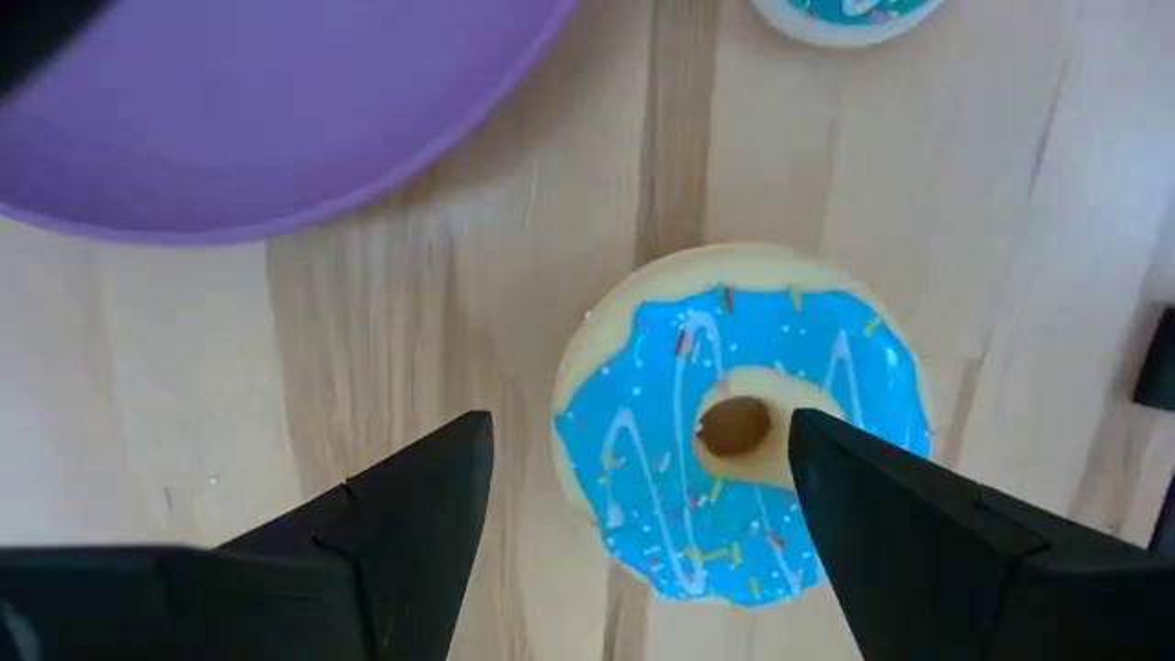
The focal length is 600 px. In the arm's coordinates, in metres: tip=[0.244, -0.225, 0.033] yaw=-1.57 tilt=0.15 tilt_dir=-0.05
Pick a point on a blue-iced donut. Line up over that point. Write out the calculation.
Blue-iced donut: pixel (727, 311)
Where the gripper would land: (643, 426)
Gap right in the picture: about 0.015 m
Gap up in the picture: about 0.023 m
Picture right, in the arm's axes = (cos(yaw), sin(yaw)) = (cos(-1.57), sin(-1.57)) = (0.001, -1.000)
Picture up, in the arm's axes = (-sin(yaw), cos(yaw)) = (1.000, 0.001)
Move = gap right * picture right + gap up * picture up = 0.015 * (0.001, -1.000) + 0.023 * (1.000, 0.001) = (0.023, -0.015) m
Goal = tip + move = (0.244, -0.225) + (0.023, -0.015) = (0.267, -0.240) m
Distance to move = sqrt(0.023^2 + (-0.015)^2) = 0.027 m
Lined up before moving (within 0.02 m)? 0.027 >= 0.02, so no
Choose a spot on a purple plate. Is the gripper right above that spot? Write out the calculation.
Purple plate: pixel (226, 116)
Where the gripper would land: (643, 426)
Gap right in the picture: about -0.088 m
Gap up in the picture: about 0.063 m
Picture right, in the arm's axes = (cos(yaw), sin(yaw)) = (cos(-1.57), sin(-1.57)) = (0.001, -1.000)
Picture up, in the arm's axes = (-sin(yaw), cos(yaw)) = (1.000, 0.001)
Move = gap right * picture right + gap up * picture up = -0.088 * (0.001, -1.000) + 0.063 * (1.000, 0.001) = (0.063, 0.088) m
Goal = tip + move = (0.244, -0.225) + (0.063, 0.088) = (0.307, -0.137) m
Distance to move = sqrt(0.063^2 + 0.088^2) = 0.108 m
Lined up (within 0.02 m)? 0.108 >= 0.02, so no
